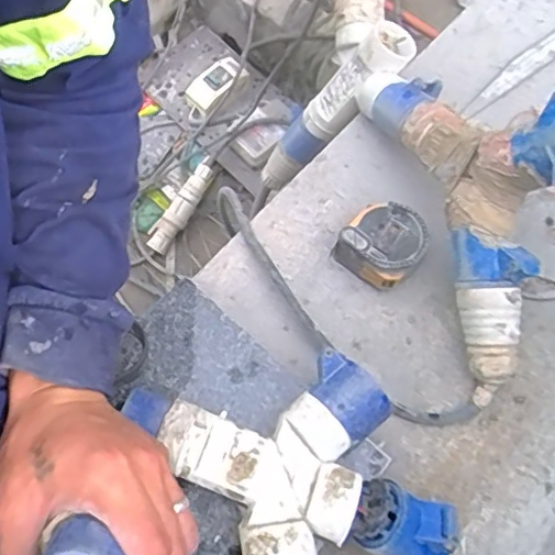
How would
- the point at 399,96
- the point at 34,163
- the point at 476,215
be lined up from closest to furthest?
the point at 34,163
the point at 476,215
the point at 399,96

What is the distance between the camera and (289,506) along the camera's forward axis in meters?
0.454

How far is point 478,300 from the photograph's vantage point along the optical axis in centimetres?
53.4

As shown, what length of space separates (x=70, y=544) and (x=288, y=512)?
0.199 metres

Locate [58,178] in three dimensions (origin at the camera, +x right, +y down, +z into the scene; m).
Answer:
(-0.127, -0.057, 0.356)

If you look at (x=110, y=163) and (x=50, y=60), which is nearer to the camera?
(x=50, y=60)

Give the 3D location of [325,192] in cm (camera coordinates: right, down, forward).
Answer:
(4.5, -8.4, 62.8)

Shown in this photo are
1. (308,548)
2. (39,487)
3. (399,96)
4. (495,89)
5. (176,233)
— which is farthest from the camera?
(176,233)

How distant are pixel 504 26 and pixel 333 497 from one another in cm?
53.6

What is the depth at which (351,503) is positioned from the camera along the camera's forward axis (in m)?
0.447

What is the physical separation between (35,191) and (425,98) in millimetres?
384

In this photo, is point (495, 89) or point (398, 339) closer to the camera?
point (398, 339)

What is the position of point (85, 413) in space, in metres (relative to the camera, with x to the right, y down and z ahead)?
(-0.101, 0.071, 0.333)

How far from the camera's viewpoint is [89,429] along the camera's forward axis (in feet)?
1.051

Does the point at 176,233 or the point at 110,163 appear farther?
the point at 176,233

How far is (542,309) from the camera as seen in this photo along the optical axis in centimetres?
59.0

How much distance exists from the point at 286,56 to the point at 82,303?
1165 mm

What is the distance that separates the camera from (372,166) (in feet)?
2.103

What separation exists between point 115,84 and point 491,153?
301 millimetres

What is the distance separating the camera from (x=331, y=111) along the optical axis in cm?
69.3

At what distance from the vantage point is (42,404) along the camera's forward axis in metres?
0.332

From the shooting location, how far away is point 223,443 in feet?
1.534

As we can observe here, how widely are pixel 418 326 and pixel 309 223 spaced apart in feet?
0.444
